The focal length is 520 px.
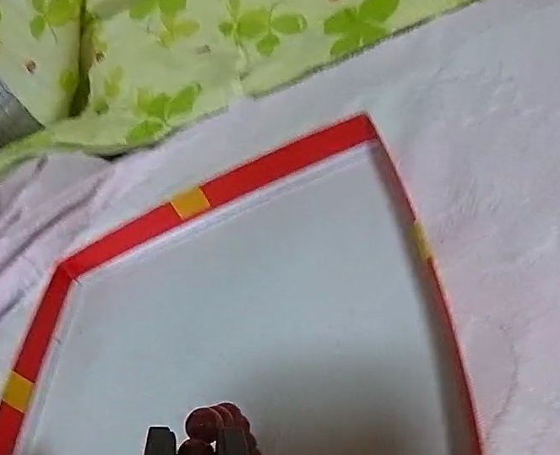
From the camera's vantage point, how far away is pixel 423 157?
32.4cm

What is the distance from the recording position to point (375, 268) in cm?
26.1

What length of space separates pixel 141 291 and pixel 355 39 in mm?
345

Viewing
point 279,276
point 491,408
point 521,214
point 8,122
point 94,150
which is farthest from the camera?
point 8,122

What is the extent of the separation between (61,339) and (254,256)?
0.539 ft

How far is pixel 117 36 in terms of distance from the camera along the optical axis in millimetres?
727

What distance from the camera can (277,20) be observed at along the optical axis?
62.9 centimetres

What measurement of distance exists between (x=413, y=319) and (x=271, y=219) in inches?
5.23

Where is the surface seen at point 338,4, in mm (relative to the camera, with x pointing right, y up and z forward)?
(79, 273, 593)

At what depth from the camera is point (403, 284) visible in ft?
0.805

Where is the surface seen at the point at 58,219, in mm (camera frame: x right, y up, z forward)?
(-236, 13, 524)

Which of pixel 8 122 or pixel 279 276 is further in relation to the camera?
pixel 8 122

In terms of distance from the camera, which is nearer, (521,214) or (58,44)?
(521,214)

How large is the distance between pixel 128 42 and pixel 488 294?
0.663 meters

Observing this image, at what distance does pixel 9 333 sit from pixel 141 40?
0.468 metres

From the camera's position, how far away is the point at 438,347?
8.29 inches

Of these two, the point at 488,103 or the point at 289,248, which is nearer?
the point at 289,248

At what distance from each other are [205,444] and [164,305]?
8.27 inches

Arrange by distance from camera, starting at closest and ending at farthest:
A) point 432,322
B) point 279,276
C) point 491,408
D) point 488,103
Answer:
point 491,408
point 432,322
point 279,276
point 488,103

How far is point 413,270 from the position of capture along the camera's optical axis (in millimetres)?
249

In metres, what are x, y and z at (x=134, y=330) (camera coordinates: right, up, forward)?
(-0.092, -0.065, 0.317)

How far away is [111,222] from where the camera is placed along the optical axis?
496 mm

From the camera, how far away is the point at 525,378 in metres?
0.188
